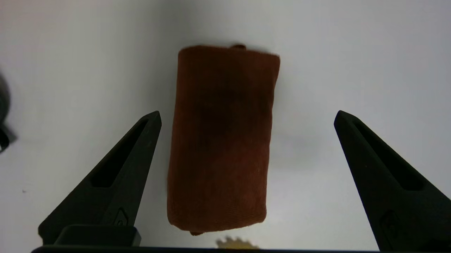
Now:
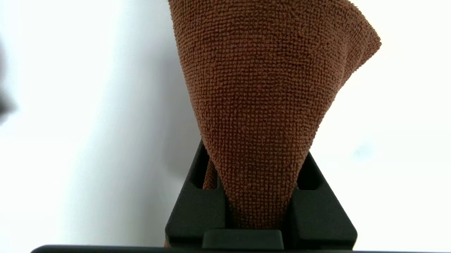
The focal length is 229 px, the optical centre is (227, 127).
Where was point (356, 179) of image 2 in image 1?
[296, 169]
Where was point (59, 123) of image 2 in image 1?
[48, 149]
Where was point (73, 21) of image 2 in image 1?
[63, 67]
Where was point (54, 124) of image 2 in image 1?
[43, 150]
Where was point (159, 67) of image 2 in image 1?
[131, 96]
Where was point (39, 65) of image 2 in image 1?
[33, 102]
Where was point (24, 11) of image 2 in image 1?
[24, 63]
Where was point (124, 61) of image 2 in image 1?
[104, 93]
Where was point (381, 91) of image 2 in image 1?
[300, 98]
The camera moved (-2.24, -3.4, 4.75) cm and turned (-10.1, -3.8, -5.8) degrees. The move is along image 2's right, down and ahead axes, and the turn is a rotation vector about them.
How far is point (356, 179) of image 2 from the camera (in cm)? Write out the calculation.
Match in image 1: (296, 169)
Lens distortion: small
Without the rotation = (296, 169) rotated by (10.1, 3.8, 5.8) degrees = (309, 136)
Parallax in x = 309 - 356 = -47 px
Pixels from centre = 309 - 227 = 82 px
Depth = (focal length × move right - pixels from centre × move ahead) / parallax = (229 × (-2.24) - 82 × 4.75) / (-47) = (-512.96 - 389.5) / (-47) = -902.46 / (-47) = 19.2 cm
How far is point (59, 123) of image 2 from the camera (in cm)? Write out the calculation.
Match in image 1: (48, 149)
Lens distortion: small
Without the rotation = (48, 149) rotated by (10.1, 3.8, 5.8) degrees = (71, 92)
Parallax in y = 92 - 123 = -31 px
Pixels from centre = 92 - 127 = -35 px
Depth = (focal length × move down - pixels from centre × move ahead) / parallax = (229 × (-3.4) - (-35) × 4.75) / (-31) = (-778.6 - (-166.25)) / (-31) = -612.35 / (-31) = 19.8 cm
